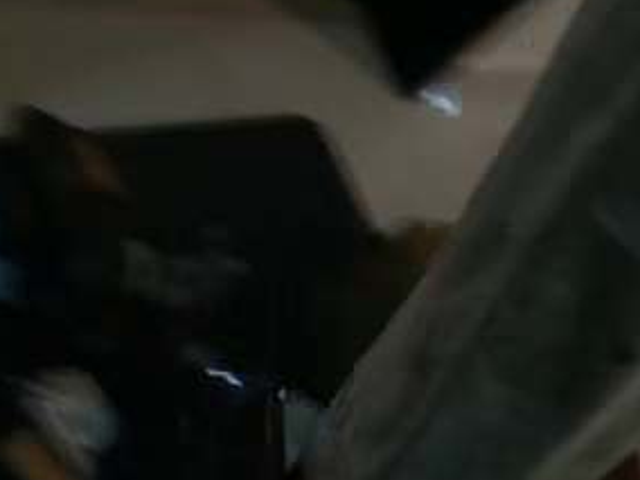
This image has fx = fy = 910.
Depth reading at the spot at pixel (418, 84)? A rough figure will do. 910 mm
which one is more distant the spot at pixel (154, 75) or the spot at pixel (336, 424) the spot at pixel (154, 75)
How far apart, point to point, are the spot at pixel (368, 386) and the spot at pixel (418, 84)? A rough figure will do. 865 mm
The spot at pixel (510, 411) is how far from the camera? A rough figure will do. 56 mm
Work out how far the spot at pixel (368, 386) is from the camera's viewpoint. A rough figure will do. 65 mm
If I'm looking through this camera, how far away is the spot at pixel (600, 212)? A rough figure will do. 56 mm
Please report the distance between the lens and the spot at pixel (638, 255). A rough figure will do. 56 mm
